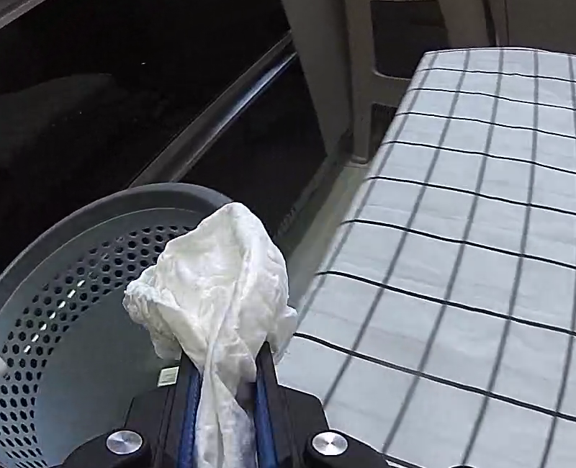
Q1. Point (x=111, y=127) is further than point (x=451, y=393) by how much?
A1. Roughly 27.4cm.

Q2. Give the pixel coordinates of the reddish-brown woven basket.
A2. I don't see the reddish-brown woven basket anywhere in the frame.

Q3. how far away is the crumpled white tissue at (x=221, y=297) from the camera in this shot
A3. 11.9cm, roughly.

